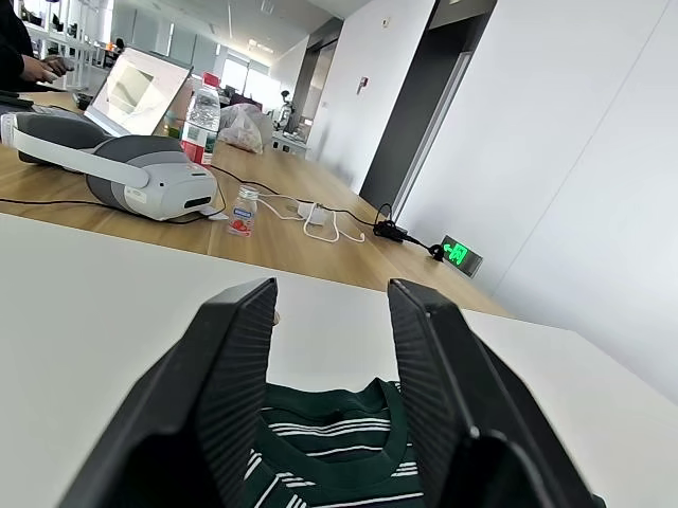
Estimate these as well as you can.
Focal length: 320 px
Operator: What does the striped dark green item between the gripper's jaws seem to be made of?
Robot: Fabric
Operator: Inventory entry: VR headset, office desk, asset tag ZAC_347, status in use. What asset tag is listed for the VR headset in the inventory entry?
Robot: The asset tag listed is ZAC_347.
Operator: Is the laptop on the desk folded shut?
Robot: No, the laptop is open.
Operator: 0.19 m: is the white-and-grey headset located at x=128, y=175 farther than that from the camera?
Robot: yes
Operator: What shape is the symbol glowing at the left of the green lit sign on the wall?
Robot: It is shaped like an arrow.
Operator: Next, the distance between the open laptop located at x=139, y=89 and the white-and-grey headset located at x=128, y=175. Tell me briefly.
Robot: It's about 0.579 m.
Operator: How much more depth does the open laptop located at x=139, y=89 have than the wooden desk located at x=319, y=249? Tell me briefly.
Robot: Just about 0.186 m.
